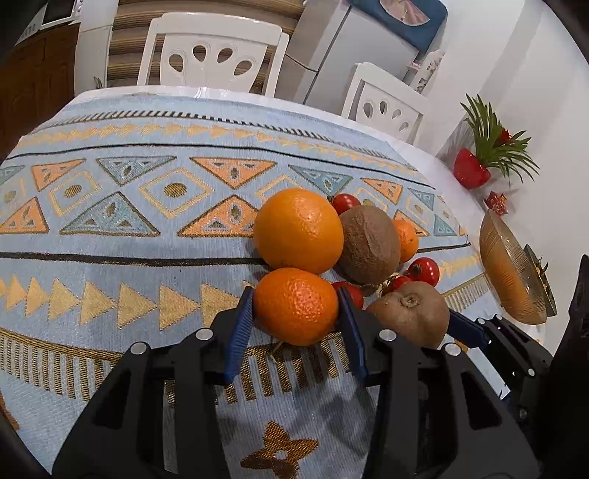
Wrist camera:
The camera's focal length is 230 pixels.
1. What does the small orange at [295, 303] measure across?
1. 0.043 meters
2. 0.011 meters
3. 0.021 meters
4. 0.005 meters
1
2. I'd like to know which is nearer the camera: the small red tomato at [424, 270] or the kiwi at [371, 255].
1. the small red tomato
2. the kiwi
2
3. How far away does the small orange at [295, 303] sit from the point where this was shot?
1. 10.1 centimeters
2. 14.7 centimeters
1
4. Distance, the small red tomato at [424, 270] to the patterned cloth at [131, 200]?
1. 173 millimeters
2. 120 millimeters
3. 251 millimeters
3
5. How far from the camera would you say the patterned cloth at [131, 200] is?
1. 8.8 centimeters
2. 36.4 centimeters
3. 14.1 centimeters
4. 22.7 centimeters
3
